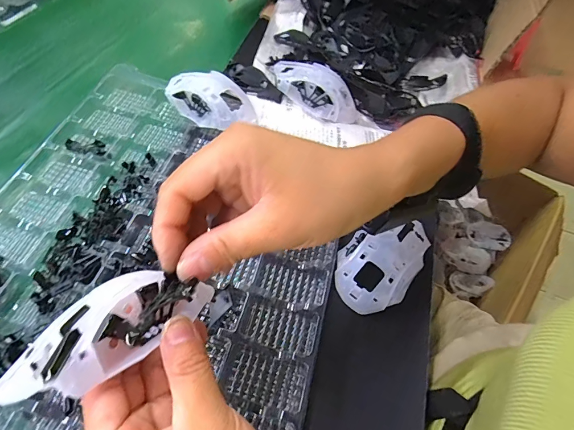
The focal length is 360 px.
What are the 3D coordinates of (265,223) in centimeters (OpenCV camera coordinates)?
(-1.0, 0.4, 16.8)

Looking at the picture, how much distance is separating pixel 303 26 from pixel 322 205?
462mm

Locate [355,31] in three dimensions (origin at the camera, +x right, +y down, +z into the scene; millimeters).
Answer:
(103, -278, 546)

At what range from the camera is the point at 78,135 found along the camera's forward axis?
1.264 ft

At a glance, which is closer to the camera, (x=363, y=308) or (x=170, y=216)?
(x=170, y=216)

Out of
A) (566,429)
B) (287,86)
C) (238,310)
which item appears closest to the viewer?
(566,429)

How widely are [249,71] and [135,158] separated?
18.4 centimetres

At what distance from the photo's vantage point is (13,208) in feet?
1.077

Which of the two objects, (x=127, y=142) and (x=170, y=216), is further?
(x=127, y=142)

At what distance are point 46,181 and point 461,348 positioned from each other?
48.7cm

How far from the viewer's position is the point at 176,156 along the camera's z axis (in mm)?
386

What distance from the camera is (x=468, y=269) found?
0.968m

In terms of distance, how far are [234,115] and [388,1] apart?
0.363m

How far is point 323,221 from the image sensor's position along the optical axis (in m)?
0.171

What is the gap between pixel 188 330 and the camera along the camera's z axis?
178 mm

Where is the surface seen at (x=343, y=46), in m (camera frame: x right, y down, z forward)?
(0.083, -0.251, 0.536)

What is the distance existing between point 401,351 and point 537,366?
130 millimetres

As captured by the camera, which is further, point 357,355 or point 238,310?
point 357,355

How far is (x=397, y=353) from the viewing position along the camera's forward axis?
338mm

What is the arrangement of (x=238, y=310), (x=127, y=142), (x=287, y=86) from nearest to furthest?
1. (x=238, y=310)
2. (x=127, y=142)
3. (x=287, y=86)

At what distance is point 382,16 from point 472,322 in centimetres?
47.7

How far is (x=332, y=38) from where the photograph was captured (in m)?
0.530

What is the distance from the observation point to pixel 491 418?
12.06 inches
